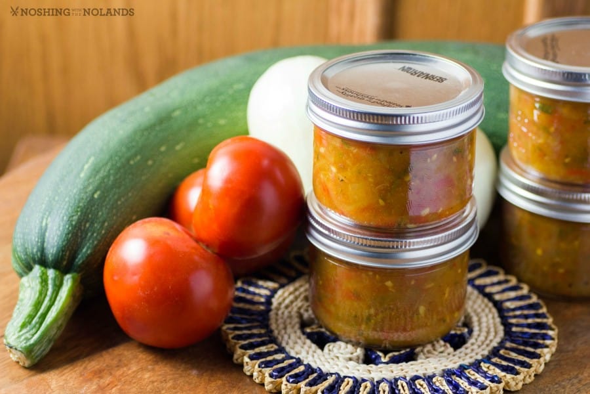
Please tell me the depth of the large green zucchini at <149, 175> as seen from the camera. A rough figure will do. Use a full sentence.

The large green zucchini at <149, 175> has a depth from the camera of 60 centimeters.

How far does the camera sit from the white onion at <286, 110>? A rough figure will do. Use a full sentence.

The camera is separated from the white onion at <286, 110> by 60 centimeters.

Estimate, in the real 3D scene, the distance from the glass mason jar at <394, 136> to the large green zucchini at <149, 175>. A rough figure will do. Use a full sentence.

Measured in 3D, the distance from the glass mason jar at <394, 136> to the large green zucchini at <149, 175> is 17 centimeters.

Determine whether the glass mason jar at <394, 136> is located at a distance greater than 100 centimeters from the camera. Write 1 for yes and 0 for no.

0

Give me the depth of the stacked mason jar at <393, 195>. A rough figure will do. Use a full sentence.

The distance from the camera to the stacked mason jar at <393, 195> is 48 centimeters.

